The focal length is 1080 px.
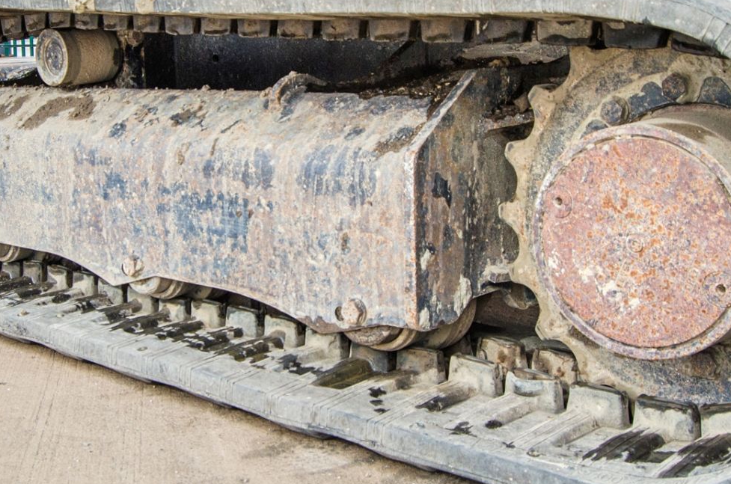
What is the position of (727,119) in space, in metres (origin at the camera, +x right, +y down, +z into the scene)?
(0.72, -0.25, 2.26)

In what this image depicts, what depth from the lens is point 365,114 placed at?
8.69 feet

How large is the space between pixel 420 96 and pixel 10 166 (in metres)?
1.50

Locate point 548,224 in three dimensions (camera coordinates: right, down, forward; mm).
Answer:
(381, -38, 2334)

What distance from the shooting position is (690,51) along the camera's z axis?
2285mm

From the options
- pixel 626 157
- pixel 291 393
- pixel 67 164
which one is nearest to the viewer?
pixel 626 157

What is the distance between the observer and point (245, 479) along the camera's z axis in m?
2.43

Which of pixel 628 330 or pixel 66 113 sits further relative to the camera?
pixel 66 113

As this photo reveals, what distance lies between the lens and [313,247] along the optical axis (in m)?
2.64

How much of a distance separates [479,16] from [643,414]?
2.99ft

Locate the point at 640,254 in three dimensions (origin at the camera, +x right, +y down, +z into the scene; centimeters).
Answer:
(54, 2, 221)

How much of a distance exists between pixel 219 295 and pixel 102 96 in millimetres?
735

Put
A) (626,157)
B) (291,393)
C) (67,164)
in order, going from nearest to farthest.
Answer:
(626,157), (291,393), (67,164)

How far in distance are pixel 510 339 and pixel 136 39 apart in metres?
1.62

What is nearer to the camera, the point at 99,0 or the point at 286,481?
the point at 286,481

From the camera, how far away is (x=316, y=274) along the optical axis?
2654 mm

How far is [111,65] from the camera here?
3478 millimetres

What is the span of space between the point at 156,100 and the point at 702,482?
1.88 meters

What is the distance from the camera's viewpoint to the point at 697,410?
2362mm

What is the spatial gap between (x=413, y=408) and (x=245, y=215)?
0.67 m

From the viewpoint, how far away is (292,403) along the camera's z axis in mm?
2590

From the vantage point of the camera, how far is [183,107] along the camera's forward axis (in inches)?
122
